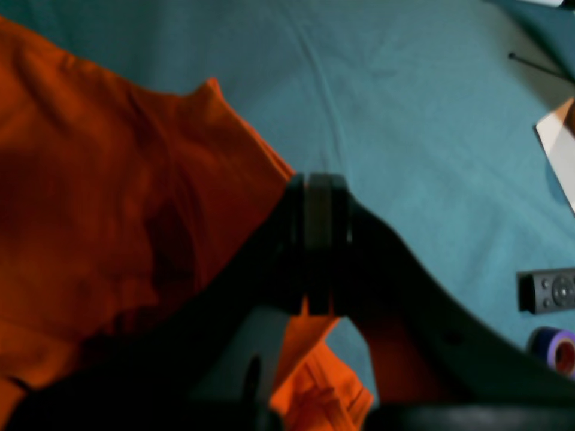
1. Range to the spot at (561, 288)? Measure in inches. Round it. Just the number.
11
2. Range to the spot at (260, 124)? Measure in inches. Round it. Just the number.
9
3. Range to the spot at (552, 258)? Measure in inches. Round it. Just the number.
12
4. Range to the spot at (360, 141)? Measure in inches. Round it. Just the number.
10
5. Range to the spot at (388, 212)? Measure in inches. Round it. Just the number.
10
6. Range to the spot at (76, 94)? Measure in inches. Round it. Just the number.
8
